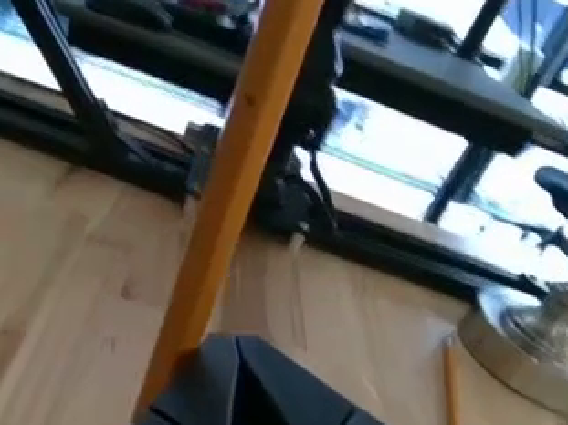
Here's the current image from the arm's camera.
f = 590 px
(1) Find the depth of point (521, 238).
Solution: Its depth is about 363.2 cm.
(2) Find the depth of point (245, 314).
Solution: Its depth is about 43.8 cm.
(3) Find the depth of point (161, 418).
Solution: Its depth is about 6.8 cm.
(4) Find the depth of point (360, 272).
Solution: Its depth is about 57.9 cm.
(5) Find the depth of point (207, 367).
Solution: Its depth is about 8.6 cm.
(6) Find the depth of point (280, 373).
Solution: Its depth is about 8.7 cm.
